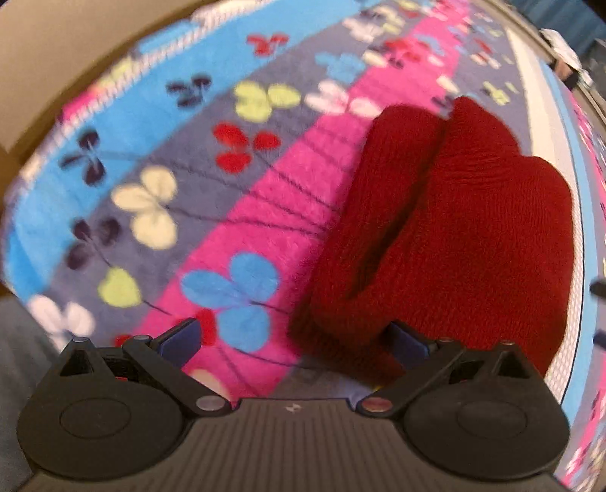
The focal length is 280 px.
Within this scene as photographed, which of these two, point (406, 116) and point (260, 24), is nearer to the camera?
point (406, 116)

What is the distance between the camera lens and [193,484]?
0.108ft

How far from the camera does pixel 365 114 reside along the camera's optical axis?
289 mm

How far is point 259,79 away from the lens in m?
0.272

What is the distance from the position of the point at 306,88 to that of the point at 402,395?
1.013 feet

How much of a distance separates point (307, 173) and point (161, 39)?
0.946ft

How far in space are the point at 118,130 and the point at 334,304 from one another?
0.843 ft

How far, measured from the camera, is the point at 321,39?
323 millimetres

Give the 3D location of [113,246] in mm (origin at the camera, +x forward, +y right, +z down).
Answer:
(194, -155, 0)

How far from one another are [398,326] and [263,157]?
18.4 centimetres

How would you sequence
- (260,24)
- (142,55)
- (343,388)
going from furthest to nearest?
(260,24)
(142,55)
(343,388)

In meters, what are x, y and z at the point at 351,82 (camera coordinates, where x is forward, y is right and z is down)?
(0.303, 0.060, -0.201)

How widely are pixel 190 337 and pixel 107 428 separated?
81 mm

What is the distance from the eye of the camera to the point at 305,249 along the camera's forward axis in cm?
22.7

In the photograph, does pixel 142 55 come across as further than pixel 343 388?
Yes

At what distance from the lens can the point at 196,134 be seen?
235mm

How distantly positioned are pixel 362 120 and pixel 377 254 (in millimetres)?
179

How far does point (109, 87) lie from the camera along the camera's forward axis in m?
0.235

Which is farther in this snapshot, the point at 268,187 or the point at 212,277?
the point at 268,187

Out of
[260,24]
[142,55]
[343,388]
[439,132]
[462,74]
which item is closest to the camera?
[343,388]

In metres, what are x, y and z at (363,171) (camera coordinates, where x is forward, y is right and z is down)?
(0.215, 0.048, -0.059)

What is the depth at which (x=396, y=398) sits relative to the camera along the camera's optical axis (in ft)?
0.203

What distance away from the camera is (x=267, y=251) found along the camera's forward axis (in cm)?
22.0
